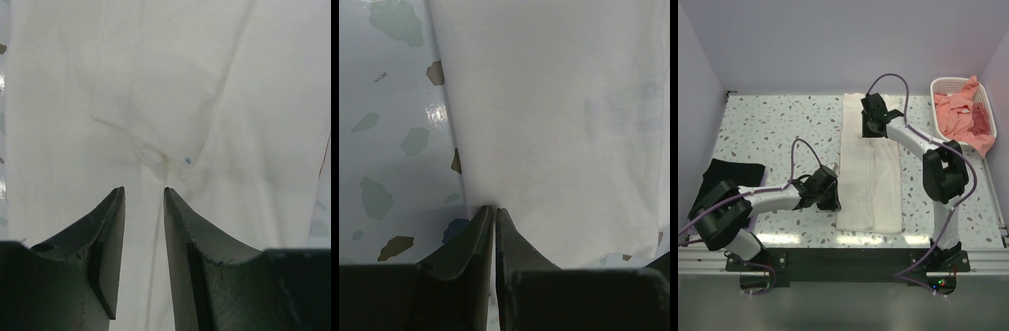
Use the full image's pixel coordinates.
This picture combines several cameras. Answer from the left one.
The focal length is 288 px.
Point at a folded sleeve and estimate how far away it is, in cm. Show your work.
Location: (155, 90)
Opposite edges: (103, 33), (226, 75)
Span in pixels = √((226 - 103)² + (75 - 33)²) = 130 px
True span ≈ 9.5 cm
Depth = focal length · true span / span in pixels = 288 · 9.5 / 130 = 21.0 cm
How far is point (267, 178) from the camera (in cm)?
22.4
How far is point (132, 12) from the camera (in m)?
0.205
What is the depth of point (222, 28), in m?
0.203
